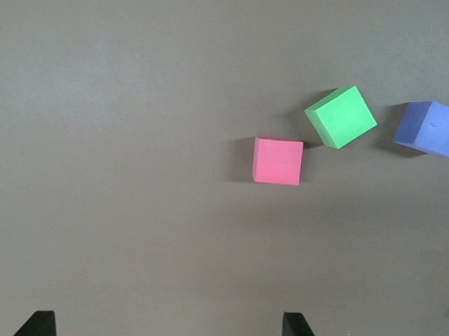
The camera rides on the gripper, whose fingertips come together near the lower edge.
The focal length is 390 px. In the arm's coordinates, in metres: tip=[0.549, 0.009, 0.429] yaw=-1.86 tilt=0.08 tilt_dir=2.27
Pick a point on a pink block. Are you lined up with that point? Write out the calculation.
Pink block: at (276, 156)
Going straight down, the gripper lands at: (199, 184)
Gap right in the image ≈ 0.107 m
Gap up in the image ≈ 0.047 m
Image right, in the arm's axes = (cos(yaw), sin(yaw)) = (cos(-1.86), sin(-1.86)) = (-0.285, -0.958)
Image up, in the arm's axes = (-sin(yaw), cos(yaw)) = (0.958, -0.285)
Move = gap right × image right + gap up × image up = 0.107 × (-0.285, -0.958) + 0.047 × (0.958, -0.285) = (0.015, -0.116) m
Goal = tip + move = (0.549, 0.009) + (0.015, -0.116) = (0.564, -0.107) m
Length of the move = √(0.015² + (-0.116)²) = 0.117 m
Lined up (within 0.02 m)? 0.117 ≥ 0.02, so no
